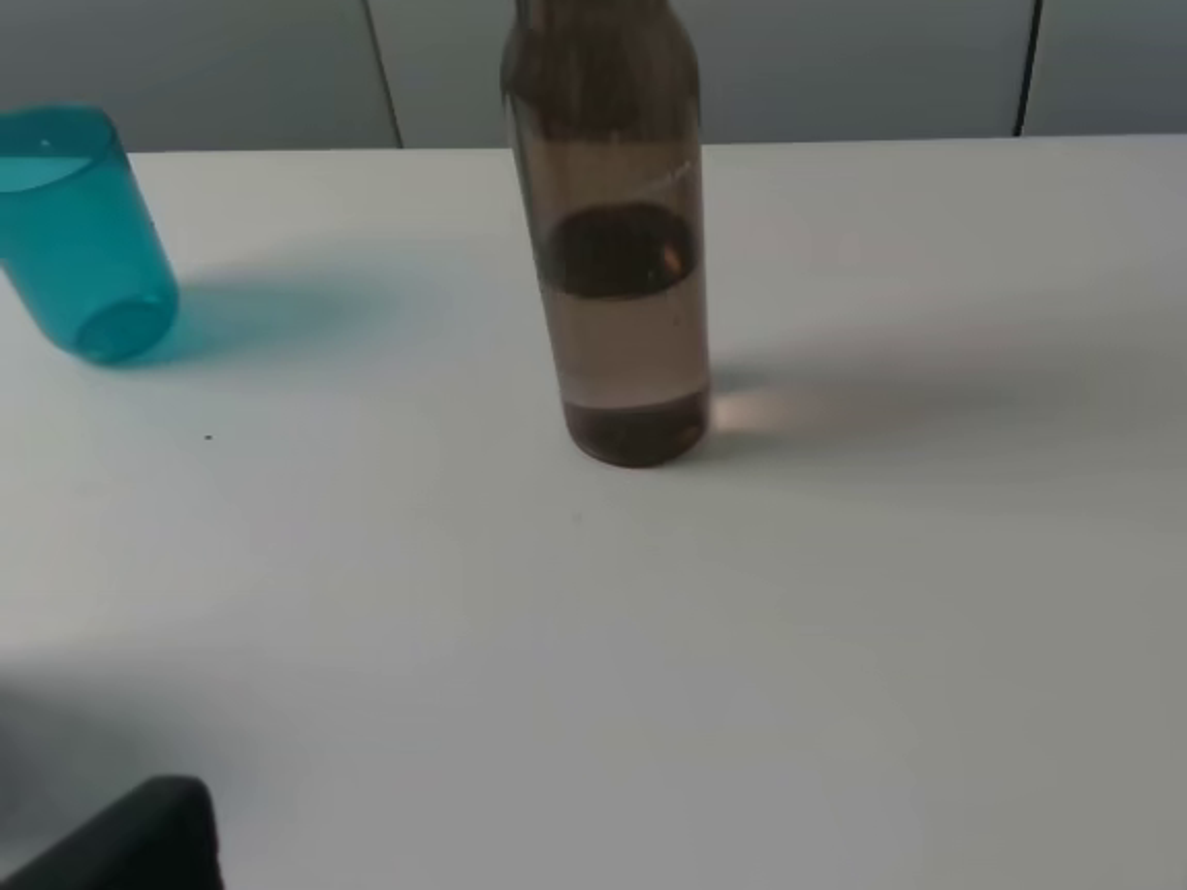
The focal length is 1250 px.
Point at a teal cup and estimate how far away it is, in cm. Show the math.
Location: (81, 234)
Opposite edges: (23, 110), (122, 359)
Size in the image = sqrt((122 - 23)**2 + (359 - 110)**2) = 268 px
Real size ~ 11.4 cm
Distance = focal length * real size / size in the image = 1250 * 11.4 / 268 = 53.2 cm
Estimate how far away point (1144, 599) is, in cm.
45.8
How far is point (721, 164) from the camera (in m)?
0.64
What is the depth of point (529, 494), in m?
0.51
